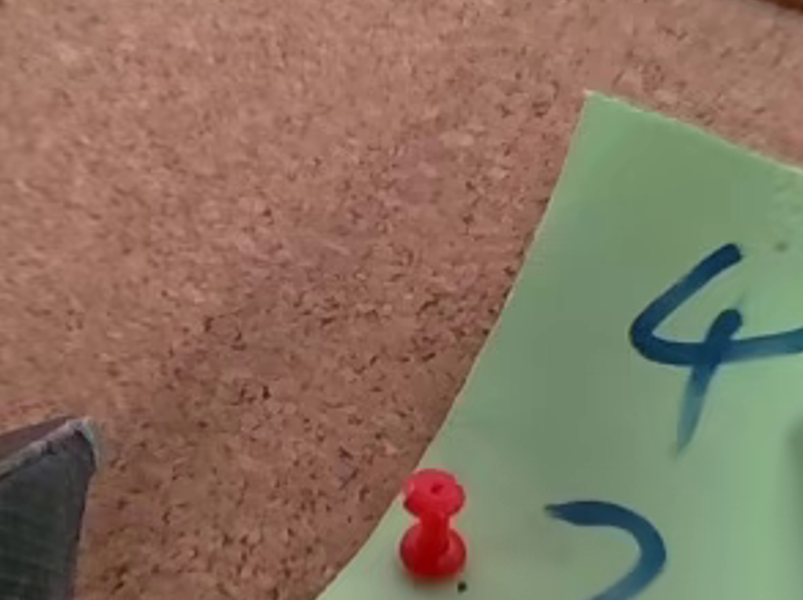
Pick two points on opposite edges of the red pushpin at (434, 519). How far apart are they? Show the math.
Physical size ~ 1.3 cm
Opposite edges: (434, 469), (434, 582)
Size in pixels = 582 - 469 = 113 px
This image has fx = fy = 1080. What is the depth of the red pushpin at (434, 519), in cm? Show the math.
Depth = focal length * physical size / size in pixels = 1080 * 1.3 / 113 = 12.4 cm
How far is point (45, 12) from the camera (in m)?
0.181
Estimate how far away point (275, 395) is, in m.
0.138
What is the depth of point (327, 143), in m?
0.158
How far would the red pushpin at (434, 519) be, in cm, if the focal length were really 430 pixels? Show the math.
Depth = focal length * physical size / size in pixels = 430 * 1.3 / 113 = 4.9 cm
